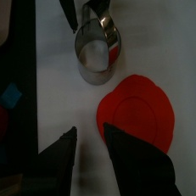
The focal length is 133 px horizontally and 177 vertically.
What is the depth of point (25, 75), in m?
0.195
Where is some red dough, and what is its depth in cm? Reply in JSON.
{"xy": [136, 114], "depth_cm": 16.9}
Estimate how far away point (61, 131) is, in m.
0.177
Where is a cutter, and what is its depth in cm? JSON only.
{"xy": [98, 53], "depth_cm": 19.2}
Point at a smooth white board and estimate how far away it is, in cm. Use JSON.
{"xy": [64, 102], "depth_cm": 18.4}
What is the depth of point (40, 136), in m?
0.178
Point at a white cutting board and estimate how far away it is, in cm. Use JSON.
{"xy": [64, 93], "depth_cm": 18.6}
